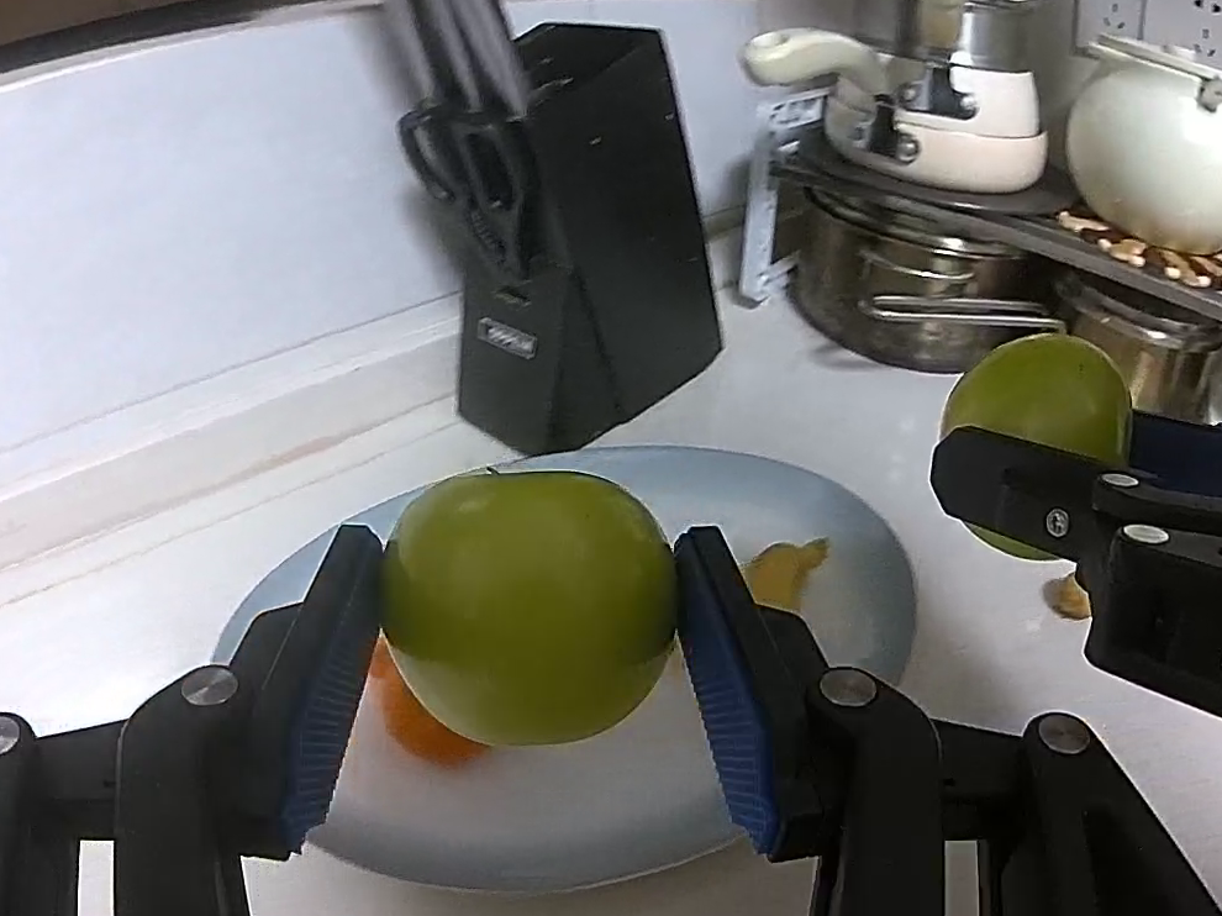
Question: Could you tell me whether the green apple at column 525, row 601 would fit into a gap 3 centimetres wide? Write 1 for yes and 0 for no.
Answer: 0

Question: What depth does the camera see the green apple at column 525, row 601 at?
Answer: 9.7 centimetres

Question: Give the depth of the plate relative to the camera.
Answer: 23.8 centimetres

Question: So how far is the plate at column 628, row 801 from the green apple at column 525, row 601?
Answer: 19.4 centimetres

